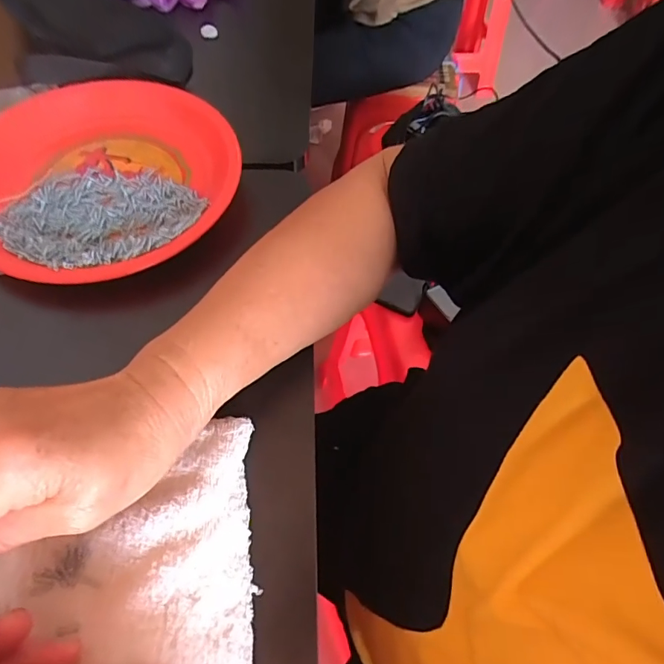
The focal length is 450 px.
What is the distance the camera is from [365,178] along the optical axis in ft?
1.051

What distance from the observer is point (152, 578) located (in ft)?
0.706

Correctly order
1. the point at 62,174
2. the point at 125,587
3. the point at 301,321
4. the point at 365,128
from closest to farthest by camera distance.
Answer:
the point at 125,587, the point at 301,321, the point at 62,174, the point at 365,128

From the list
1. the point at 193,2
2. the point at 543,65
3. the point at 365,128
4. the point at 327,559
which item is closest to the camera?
the point at 327,559

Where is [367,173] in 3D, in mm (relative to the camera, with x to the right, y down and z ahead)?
(25, -113, 323)

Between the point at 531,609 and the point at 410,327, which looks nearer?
the point at 531,609

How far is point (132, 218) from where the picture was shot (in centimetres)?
36.8

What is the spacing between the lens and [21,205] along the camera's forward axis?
0.367 metres

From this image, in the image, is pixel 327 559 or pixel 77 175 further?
pixel 327 559

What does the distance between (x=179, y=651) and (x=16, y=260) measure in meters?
0.286

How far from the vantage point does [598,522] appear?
17.0 centimetres

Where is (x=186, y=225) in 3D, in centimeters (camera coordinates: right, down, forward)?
(-11.3, -8.2, 34.6)

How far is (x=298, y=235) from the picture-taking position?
0.981 feet

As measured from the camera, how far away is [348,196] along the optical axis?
318 mm

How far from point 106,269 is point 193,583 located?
0.226m

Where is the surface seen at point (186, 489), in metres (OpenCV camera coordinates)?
(-0.079, 0.085, 0.238)

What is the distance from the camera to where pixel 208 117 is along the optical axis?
40.0 cm

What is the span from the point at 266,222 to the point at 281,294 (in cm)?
22.6

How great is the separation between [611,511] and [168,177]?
40.1 cm

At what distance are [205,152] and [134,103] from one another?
3.68 inches

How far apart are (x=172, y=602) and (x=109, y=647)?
3.1 cm

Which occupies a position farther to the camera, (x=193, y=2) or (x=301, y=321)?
(x=193, y=2)

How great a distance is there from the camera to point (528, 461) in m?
0.194
